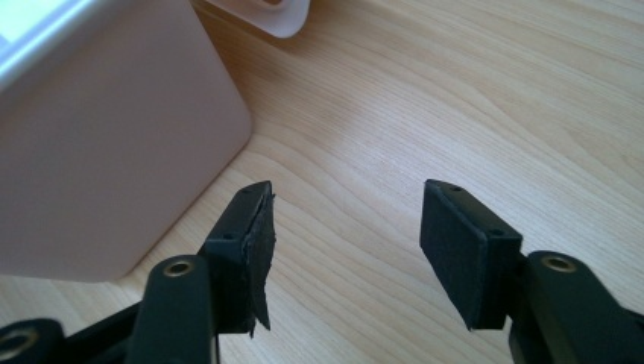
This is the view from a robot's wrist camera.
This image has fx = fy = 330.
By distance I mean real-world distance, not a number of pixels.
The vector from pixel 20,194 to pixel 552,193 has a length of 25 cm.
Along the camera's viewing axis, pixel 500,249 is 7 cm out.
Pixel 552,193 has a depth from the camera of 19 cm.
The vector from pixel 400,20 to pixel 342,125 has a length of 10 cm.
